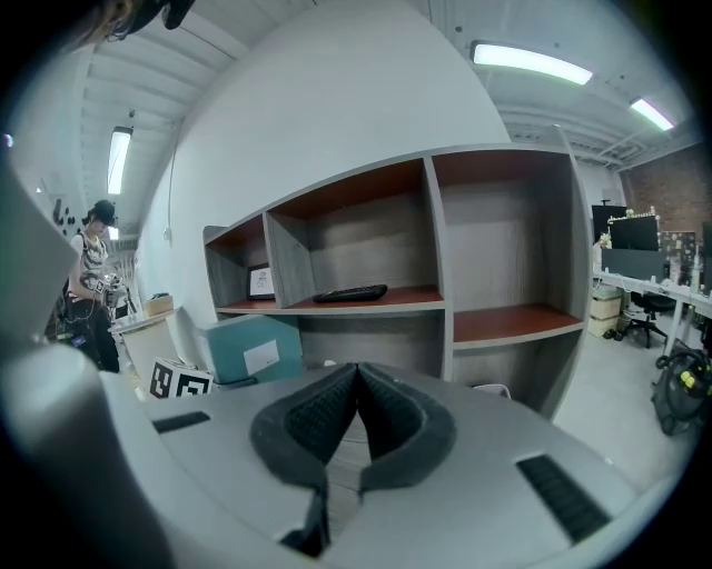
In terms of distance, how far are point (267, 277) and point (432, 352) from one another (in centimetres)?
49.2

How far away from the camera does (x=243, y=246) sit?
521mm

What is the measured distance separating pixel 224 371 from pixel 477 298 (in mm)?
523

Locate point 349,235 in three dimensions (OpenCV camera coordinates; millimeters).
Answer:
(-13, -111, 383)

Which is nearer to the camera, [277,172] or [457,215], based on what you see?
[457,215]

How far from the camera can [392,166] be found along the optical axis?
212 millimetres

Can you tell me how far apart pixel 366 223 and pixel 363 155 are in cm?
17.8

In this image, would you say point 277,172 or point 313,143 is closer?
point 313,143

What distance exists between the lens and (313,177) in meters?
0.402

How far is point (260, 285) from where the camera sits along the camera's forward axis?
479 mm

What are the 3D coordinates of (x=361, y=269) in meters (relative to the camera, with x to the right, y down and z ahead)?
(0.013, -0.030, 0.387)

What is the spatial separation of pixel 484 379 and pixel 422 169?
472 millimetres

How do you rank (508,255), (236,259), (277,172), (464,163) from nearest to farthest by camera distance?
1. (464,163)
2. (508,255)
3. (277,172)
4. (236,259)

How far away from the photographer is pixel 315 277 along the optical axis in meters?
0.432

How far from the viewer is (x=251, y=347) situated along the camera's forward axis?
30.9 centimetres

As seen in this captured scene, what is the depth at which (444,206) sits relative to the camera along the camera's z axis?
0.296m

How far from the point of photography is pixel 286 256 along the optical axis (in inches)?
13.69

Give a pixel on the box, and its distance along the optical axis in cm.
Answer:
(251, 346), 30.9 cm
